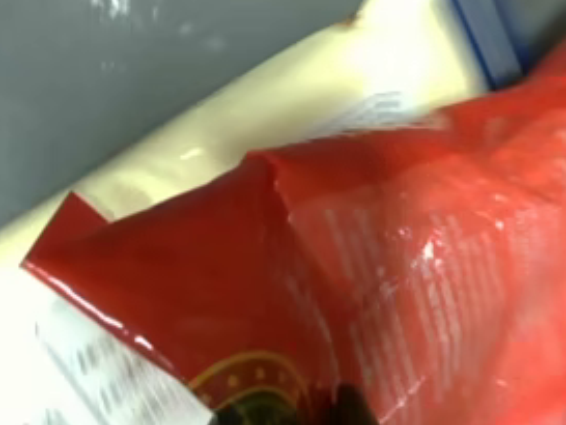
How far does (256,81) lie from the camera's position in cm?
14.3

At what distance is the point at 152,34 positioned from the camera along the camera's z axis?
0.464ft

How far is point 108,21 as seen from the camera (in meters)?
0.14

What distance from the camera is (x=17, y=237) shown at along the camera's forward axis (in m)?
0.14

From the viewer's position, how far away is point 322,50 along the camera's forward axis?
143 mm

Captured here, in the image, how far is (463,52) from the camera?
148mm

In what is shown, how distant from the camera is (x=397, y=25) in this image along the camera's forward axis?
0.14 m

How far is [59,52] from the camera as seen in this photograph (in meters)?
0.14
